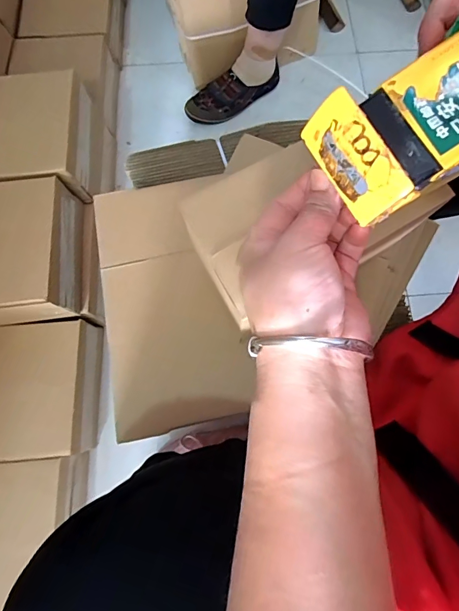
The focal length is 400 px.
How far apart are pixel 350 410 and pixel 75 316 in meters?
0.56

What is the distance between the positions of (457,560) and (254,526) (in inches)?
7.99

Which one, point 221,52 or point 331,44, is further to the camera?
point 331,44

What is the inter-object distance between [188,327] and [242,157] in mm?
241

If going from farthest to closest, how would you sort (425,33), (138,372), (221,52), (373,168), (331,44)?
(331,44) > (221,52) > (138,372) > (425,33) > (373,168)

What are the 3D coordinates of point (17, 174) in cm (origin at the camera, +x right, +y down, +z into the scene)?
(-32.0, -20.2, 61.3)

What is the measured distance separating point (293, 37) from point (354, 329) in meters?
0.93

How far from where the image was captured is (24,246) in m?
0.59

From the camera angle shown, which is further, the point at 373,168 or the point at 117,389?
the point at 117,389

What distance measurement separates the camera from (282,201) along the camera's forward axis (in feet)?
0.83

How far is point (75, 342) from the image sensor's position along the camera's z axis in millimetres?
667

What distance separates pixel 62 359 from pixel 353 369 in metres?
0.56

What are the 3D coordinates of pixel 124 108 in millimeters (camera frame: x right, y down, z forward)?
(-235, -446, 871)

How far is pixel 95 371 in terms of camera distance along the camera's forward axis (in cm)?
73.3

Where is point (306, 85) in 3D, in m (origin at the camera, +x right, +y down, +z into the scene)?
(0.179, -0.517, 0.868)

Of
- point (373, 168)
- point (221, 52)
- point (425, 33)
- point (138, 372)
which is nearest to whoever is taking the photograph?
point (373, 168)

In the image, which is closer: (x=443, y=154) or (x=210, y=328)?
(x=443, y=154)

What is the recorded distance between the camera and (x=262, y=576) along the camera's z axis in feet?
0.60

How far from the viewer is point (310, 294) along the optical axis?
7.81 inches

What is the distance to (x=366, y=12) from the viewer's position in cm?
90.4

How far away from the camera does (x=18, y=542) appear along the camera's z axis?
24.21 inches

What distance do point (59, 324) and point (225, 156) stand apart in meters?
0.37

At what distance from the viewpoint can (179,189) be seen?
1.656 ft
